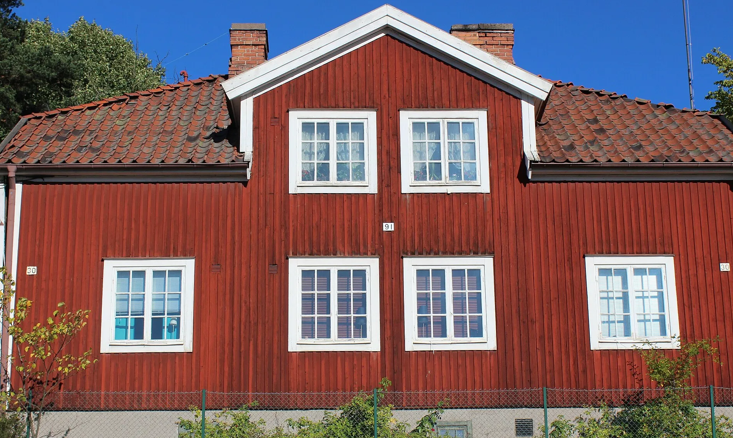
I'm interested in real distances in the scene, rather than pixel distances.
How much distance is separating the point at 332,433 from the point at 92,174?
6.24m

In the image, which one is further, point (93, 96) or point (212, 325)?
point (93, 96)

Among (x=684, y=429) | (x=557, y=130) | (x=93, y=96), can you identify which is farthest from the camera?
(x=93, y=96)

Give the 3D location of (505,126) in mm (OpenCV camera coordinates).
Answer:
(2596, -1712, 12901)

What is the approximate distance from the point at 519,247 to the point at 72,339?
8004 mm

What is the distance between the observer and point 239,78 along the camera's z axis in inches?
497

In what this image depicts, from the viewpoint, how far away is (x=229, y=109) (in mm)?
13186

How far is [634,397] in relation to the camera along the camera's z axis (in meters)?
12.0

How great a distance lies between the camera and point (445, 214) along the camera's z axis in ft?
41.2

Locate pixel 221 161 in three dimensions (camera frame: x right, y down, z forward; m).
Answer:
(-2.57, -1.03, 12.36)

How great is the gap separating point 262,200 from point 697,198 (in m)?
7.97

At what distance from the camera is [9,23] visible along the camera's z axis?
2422cm

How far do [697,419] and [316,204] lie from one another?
730 centimetres

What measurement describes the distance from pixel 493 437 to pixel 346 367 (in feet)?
9.19

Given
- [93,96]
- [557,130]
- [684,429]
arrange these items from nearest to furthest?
1. [684,429]
2. [557,130]
3. [93,96]

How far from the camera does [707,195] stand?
12.7 meters

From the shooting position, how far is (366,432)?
36.0 feet

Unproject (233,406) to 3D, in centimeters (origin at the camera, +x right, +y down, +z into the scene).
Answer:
(-227, 320, 1187)

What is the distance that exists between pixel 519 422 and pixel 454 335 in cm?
186

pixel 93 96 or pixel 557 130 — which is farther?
pixel 93 96

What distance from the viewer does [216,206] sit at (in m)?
12.5

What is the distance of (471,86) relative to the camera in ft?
42.9
